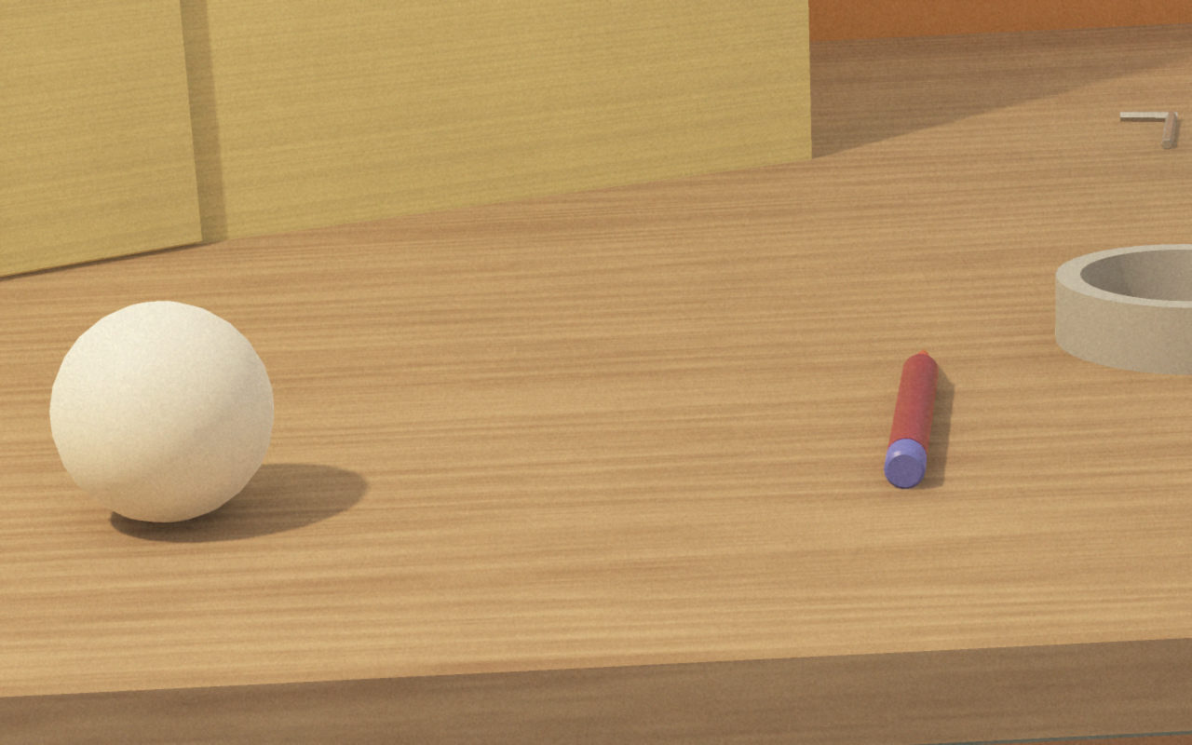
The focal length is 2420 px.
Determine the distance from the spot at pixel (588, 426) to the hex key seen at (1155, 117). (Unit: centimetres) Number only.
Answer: 57.1
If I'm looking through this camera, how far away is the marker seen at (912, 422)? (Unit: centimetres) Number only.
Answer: 75.6
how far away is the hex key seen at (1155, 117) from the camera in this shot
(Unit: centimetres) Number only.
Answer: 127.3
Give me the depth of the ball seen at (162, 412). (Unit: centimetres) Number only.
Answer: 69.8
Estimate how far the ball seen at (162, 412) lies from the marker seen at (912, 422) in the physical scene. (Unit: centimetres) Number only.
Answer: 23.2
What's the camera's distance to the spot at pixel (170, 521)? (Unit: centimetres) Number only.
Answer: 72.9
